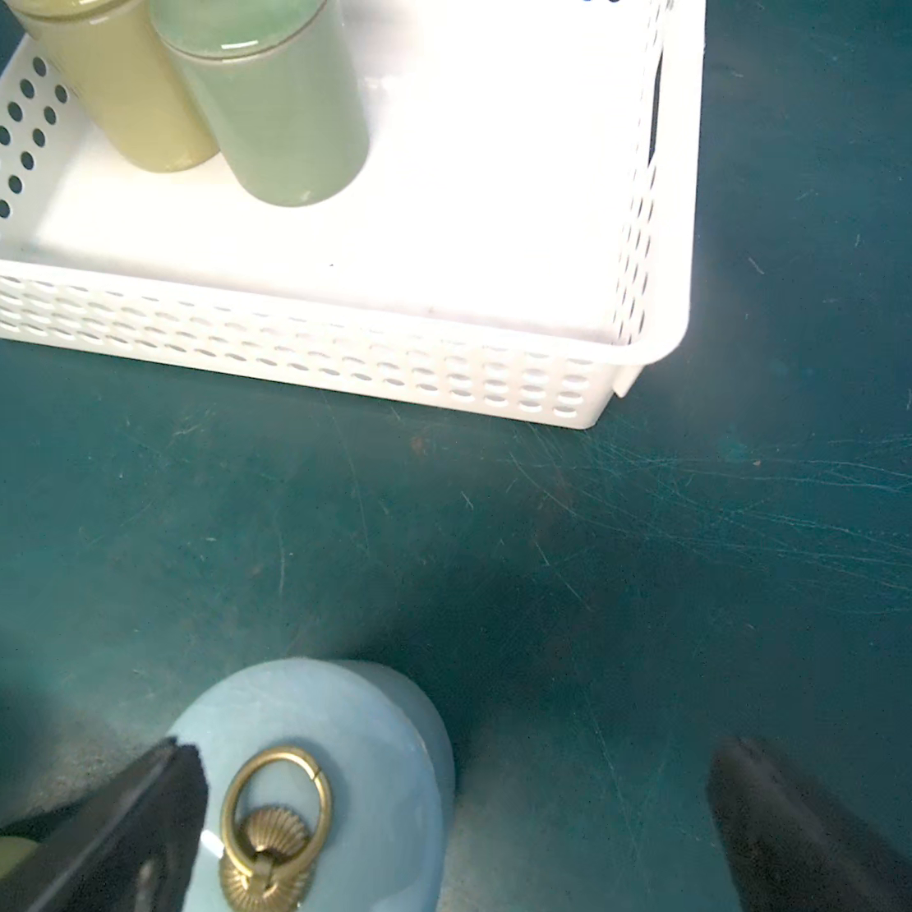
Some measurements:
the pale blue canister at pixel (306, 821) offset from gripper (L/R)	left 3 cm
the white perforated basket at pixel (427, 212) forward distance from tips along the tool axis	27 cm
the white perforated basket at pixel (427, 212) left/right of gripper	left
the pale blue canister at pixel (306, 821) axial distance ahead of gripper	2 cm
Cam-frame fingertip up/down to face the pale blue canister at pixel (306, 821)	down
